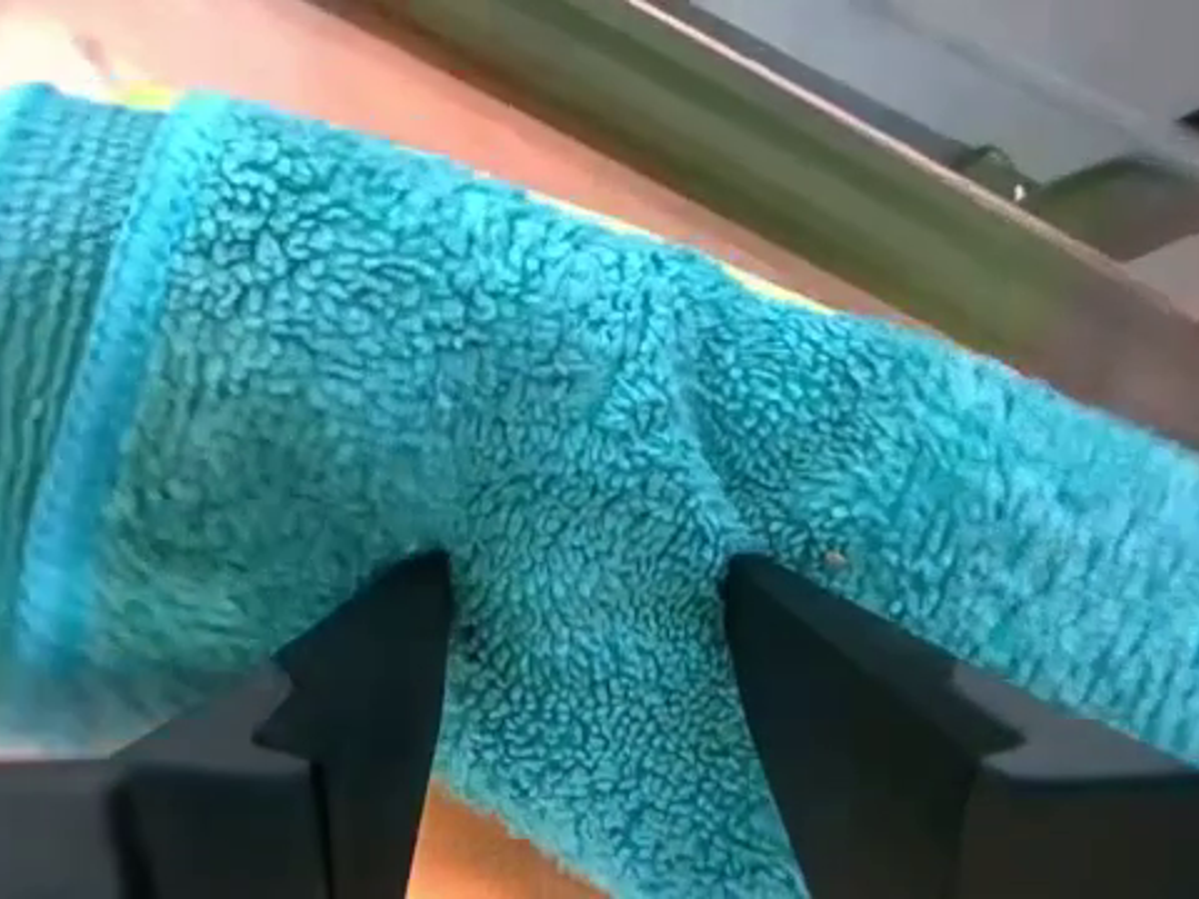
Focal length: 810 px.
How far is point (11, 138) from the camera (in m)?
0.094
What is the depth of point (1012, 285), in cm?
16.9
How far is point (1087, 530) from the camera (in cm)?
10.1
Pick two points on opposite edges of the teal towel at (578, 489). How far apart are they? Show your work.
Real size ≈ 7.8 cm
Edge pixels: (497, 812), (642, 238)
Apparent size = √((642 − 497)² + (812 − 238)²) = 592 px
